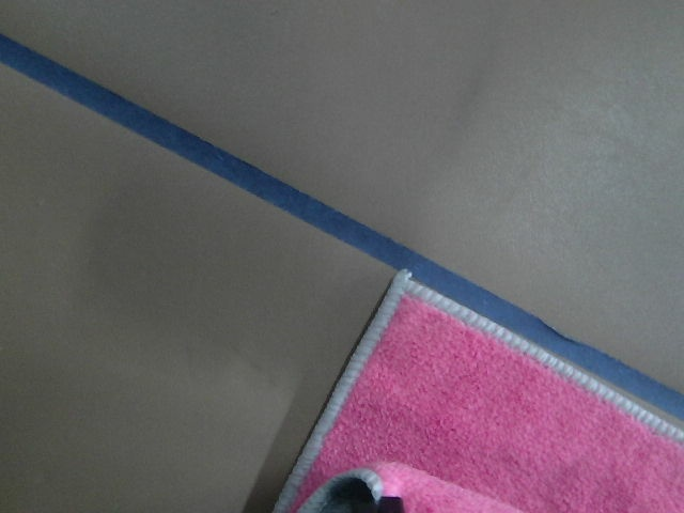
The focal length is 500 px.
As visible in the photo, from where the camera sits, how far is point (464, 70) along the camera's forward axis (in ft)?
0.709

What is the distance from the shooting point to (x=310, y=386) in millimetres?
203

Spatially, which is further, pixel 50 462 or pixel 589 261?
pixel 589 261

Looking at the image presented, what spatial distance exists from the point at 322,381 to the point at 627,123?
0.177 m

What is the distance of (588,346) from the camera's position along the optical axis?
0.216 m

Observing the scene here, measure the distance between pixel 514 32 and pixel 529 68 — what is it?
0.017 m

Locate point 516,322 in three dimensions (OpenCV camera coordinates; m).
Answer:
(0.075, 0.027, 0.213)

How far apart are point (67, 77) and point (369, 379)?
0.566ft

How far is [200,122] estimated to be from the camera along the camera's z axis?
203mm

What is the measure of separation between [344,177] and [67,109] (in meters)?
0.114

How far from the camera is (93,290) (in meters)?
0.196

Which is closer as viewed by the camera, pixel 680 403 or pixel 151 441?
pixel 151 441

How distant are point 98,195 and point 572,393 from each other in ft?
0.696

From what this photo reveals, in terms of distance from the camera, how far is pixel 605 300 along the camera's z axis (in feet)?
0.715

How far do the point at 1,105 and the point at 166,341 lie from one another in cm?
11.4

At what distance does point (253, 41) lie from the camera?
8.16 inches

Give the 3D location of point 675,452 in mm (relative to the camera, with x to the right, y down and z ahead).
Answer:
(145, 84, 214)

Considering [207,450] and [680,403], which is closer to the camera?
[207,450]

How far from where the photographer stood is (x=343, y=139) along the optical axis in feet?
0.686

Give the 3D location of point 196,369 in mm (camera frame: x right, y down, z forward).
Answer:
(-58, 44, 198)

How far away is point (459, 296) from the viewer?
21.1 centimetres
